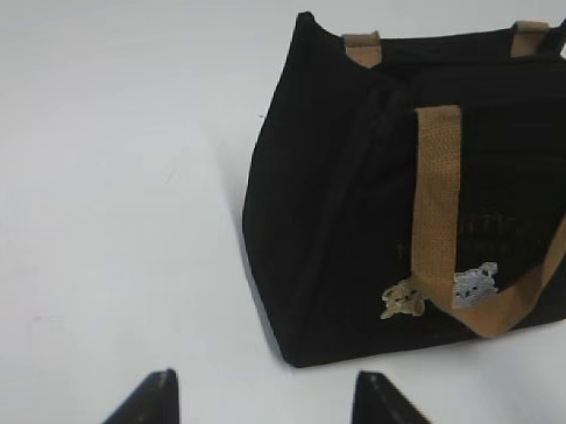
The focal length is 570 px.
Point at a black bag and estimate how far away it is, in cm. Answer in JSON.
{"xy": [348, 207], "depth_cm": 35.4}
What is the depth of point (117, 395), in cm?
42.3
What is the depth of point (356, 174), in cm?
34.1
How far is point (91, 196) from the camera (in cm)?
57.0
